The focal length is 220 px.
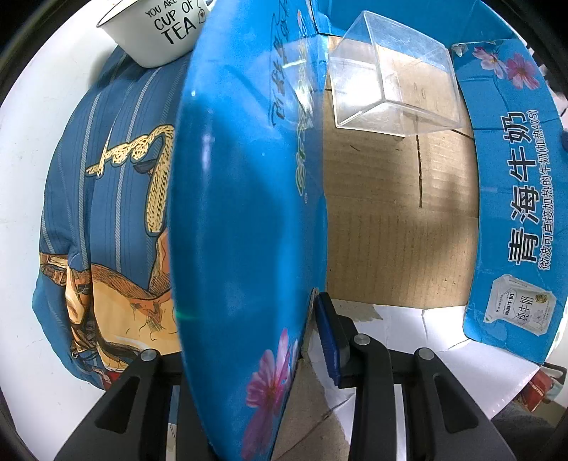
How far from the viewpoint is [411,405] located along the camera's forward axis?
2.00 inches

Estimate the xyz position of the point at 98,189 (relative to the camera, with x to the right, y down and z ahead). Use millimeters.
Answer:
(-169, -47, 142)

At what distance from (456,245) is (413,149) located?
4.41 inches

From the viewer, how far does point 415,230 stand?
0.177 metres

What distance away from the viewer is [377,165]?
0.564ft

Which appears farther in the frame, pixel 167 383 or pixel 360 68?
pixel 360 68

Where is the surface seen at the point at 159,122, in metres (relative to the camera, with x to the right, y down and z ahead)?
(-0.104, -0.100, 0.143)

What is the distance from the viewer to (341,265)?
0.174m

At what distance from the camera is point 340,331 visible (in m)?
0.084

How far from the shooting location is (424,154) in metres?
0.171

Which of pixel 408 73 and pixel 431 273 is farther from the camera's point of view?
pixel 431 273

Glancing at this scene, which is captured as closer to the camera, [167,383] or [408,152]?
[167,383]

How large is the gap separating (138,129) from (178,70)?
0.230 feet

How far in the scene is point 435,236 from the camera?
17.8cm

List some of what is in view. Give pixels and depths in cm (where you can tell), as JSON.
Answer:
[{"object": "clear plastic cube", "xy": [394, 76]}, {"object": "brown box floor", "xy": [390, 220], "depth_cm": 17.6}]

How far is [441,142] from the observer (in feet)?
0.560

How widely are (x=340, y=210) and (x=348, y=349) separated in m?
0.122

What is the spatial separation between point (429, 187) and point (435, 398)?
191 millimetres
